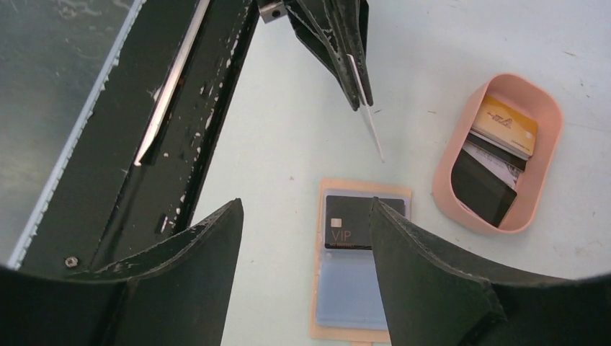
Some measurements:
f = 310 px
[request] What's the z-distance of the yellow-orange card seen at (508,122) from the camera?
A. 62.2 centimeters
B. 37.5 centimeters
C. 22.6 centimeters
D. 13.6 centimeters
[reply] B
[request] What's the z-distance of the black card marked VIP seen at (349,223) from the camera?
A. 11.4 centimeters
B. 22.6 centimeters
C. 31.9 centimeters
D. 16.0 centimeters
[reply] C
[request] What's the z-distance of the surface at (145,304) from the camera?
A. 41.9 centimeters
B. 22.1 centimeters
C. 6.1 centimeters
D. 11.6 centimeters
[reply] C
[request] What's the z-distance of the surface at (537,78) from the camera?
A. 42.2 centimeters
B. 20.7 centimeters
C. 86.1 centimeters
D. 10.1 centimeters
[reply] A
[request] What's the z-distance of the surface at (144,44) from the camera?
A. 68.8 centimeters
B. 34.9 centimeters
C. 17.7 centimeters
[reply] B
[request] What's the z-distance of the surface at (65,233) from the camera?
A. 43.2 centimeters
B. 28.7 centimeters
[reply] B
